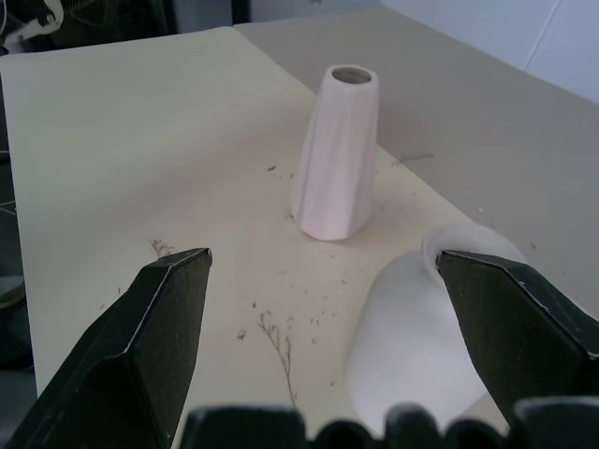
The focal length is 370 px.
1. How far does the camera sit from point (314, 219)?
Around 33.3 centimeters.
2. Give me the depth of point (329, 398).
Around 25.2 centimeters.
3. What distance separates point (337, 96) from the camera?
Around 26.7 centimeters.
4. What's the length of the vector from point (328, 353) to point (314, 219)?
Around 11.6 centimeters.
